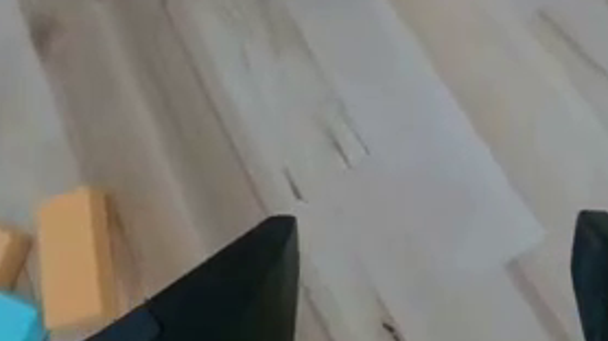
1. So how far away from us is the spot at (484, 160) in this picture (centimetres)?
29.3
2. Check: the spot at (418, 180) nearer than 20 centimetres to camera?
No
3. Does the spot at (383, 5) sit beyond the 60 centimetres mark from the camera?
No
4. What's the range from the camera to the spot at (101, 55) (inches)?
15.0
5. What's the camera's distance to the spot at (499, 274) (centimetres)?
28.0
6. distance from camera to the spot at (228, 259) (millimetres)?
89
